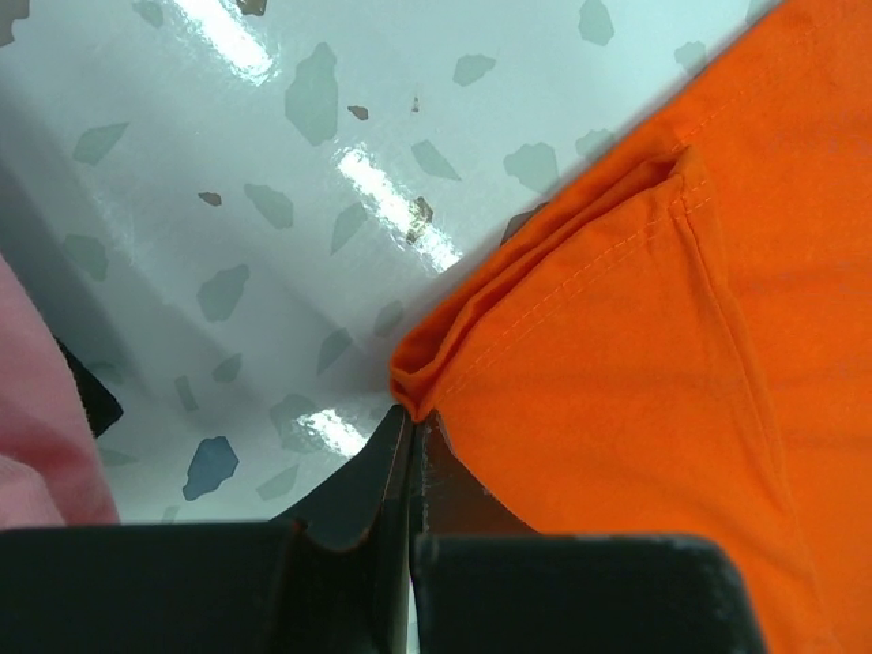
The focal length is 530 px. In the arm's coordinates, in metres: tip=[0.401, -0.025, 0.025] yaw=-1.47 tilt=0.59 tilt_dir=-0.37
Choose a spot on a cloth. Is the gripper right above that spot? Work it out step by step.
Cloth: pixel (651, 364)
Where the gripper would land: (406, 402)
Offset right in the image ≈ 0.084 m
Offset up in the image ≈ 0.004 m
Image right, in the arm's axes = (cos(yaw), sin(yaw)) = (cos(-1.47), sin(-1.47)) = (0.101, -0.995)
Image up, in the arm's axes = (-sin(yaw), cos(yaw)) = (0.995, 0.101)
Move = offset right × image right + offset up × image up = 0.084 × (0.101, -0.995) + 0.004 × (0.995, 0.101) = (0.012, -0.083) m
Target = tip + move = (0.401, -0.025) + (0.012, -0.083) = (0.413, -0.108) m
Distance to move = √(0.012² + (-0.083)²) = 0.084 m
Lined up (within 0.02 m)? 0.084 ≥ 0.02, so no
